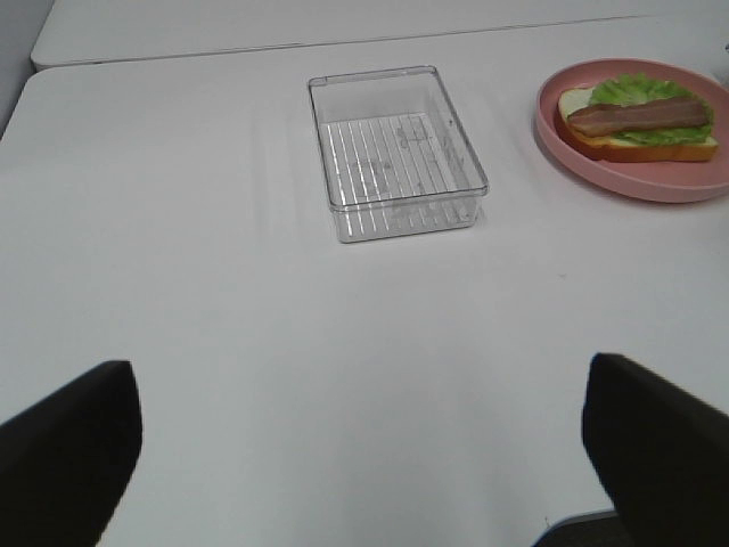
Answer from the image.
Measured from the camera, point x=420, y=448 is 36.7 cm away.
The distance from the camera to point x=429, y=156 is 56.0 cm.
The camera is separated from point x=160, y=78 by 65.6 cm.
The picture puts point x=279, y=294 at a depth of 45.1 cm.
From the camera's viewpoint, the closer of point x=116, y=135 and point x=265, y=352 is point x=265, y=352.
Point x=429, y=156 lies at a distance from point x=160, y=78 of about 33.4 cm.
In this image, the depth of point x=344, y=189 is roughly 53.1 cm.
